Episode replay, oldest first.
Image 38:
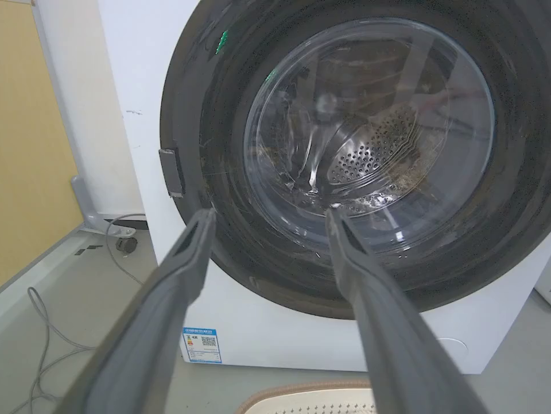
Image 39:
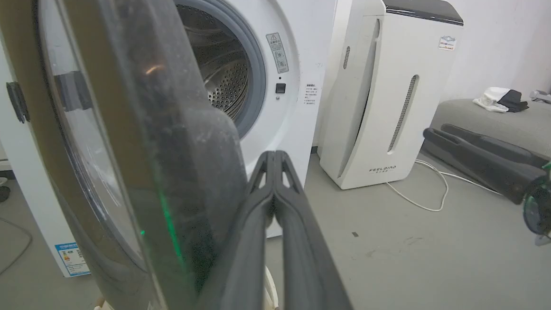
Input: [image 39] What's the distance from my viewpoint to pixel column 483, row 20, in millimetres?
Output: 1173 millimeters
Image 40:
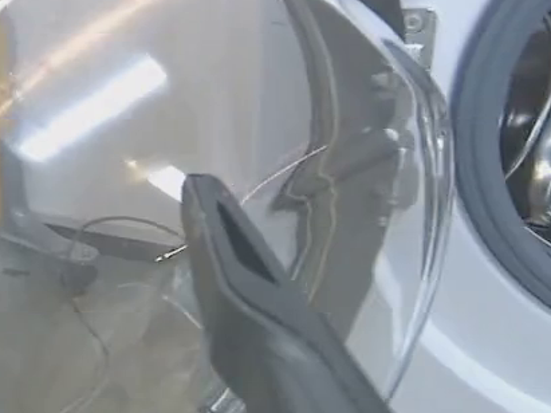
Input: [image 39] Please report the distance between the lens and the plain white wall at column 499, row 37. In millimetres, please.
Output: 1264 millimeters
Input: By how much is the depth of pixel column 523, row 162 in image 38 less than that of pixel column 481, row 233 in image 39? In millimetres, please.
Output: 532 millimeters
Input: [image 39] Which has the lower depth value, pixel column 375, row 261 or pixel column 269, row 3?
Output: pixel column 269, row 3
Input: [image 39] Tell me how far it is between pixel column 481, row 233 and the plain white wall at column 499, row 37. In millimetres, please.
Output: 1224 millimeters
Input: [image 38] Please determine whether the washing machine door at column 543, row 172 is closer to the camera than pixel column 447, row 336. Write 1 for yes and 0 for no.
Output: 1
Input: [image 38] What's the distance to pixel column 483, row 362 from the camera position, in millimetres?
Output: 530 millimeters
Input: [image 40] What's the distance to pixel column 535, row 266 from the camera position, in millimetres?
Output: 540 millimeters
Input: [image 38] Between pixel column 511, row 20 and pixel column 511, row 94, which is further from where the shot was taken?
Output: pixel column 511, row 94
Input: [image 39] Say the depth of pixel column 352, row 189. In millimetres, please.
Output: 1005 millimeters
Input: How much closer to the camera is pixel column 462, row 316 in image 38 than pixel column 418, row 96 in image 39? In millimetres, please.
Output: 391 millimeters
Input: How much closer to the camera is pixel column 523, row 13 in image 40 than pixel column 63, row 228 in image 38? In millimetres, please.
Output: 442 millimeters
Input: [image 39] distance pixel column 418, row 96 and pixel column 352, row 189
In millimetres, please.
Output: 457 millimeters
